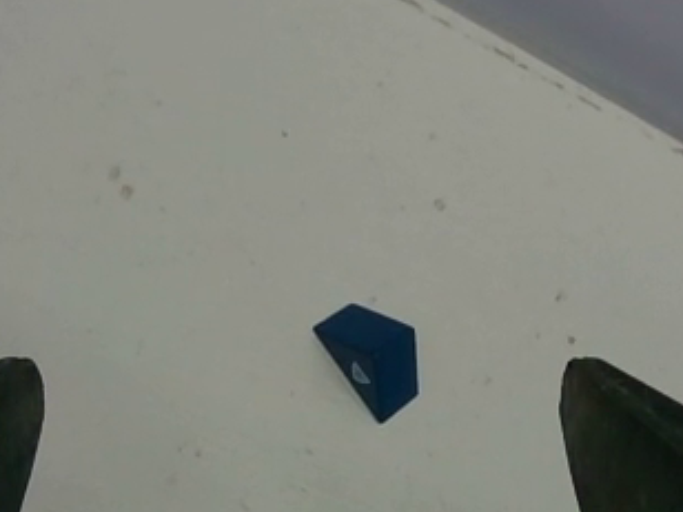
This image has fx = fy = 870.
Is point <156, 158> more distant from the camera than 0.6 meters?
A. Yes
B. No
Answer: B. No
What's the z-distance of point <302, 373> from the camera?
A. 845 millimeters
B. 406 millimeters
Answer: B. 406 millimeters
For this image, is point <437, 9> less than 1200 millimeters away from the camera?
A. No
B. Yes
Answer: B. Yes
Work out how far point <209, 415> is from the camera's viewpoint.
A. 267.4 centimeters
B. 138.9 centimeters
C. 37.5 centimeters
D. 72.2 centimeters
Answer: C. 37.5 centimeters
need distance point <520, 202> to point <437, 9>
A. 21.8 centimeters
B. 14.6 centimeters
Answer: B. 14.6 centimeters
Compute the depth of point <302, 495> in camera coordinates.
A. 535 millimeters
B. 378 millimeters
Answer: B. 378 millimeters
